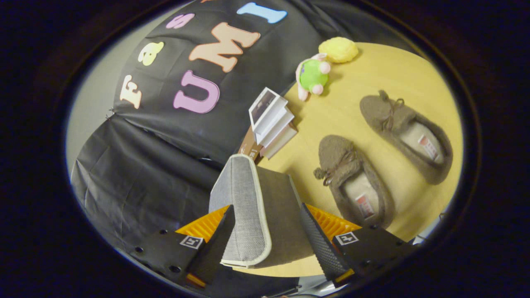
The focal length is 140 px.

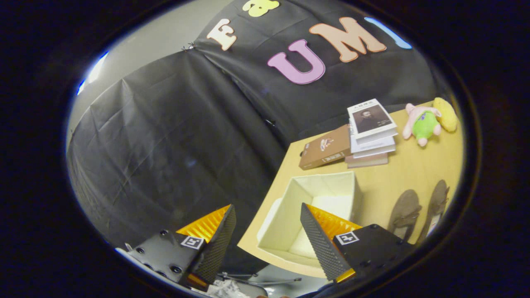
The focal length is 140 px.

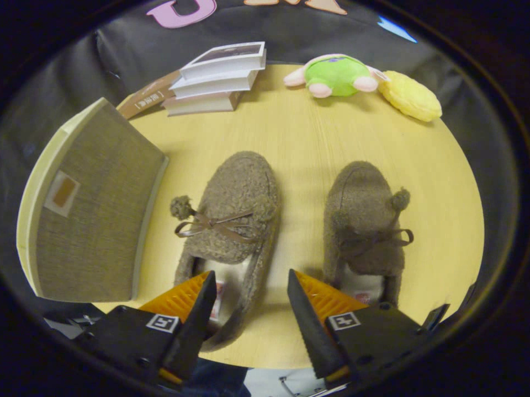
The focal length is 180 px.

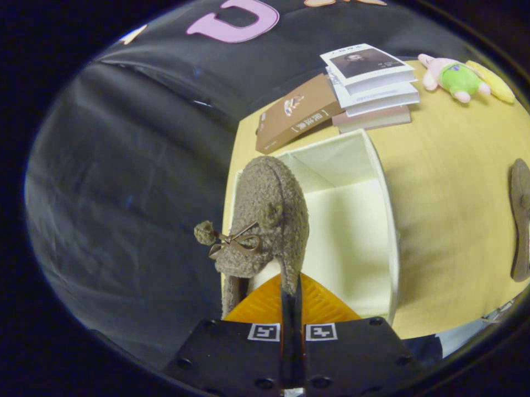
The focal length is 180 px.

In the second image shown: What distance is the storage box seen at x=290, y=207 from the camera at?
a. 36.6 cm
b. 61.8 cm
a. 36.6 cm
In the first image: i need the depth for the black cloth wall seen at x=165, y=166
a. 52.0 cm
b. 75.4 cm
b. 75.4 cm
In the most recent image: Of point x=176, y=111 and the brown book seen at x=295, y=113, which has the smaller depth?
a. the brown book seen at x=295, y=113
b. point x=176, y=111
a. the brown book seen at x=295, y=113
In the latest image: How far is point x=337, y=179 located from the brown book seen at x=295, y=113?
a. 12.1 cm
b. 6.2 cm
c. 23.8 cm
c. 23.8 cm
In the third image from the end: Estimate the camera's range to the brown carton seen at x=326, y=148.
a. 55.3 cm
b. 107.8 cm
a. 55.3 cm
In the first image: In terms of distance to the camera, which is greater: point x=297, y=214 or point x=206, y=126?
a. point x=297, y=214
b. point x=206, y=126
b. point x=206, y=126
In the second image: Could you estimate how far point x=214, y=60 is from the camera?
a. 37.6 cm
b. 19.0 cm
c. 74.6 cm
c. 74.6 cm
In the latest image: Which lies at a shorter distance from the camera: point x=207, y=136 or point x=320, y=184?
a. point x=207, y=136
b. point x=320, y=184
b. point x=320, y=184
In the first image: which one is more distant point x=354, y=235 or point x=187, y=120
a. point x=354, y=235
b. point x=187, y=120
b. point x=187, y=120
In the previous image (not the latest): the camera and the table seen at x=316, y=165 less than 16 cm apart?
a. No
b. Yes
a. No
